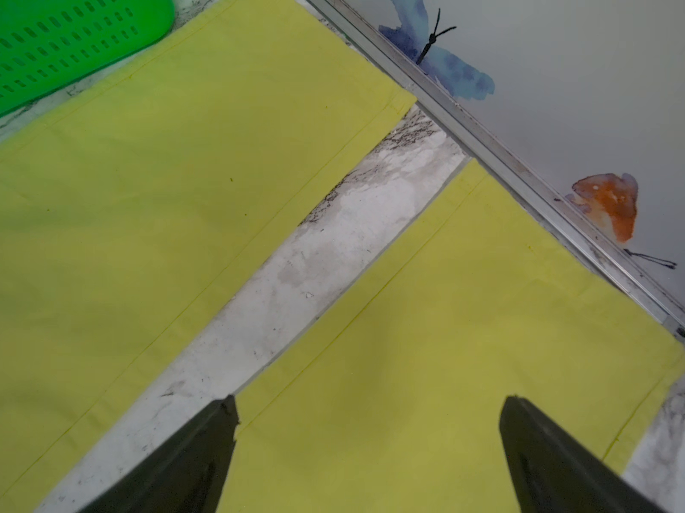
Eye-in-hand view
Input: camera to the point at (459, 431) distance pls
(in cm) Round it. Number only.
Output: 17
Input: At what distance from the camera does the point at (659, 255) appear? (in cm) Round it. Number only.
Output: 22
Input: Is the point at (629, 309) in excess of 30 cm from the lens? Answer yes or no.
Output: no
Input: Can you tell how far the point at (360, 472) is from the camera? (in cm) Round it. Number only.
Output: 16
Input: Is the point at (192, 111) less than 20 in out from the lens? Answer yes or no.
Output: yes
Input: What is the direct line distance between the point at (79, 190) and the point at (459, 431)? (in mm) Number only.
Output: 285
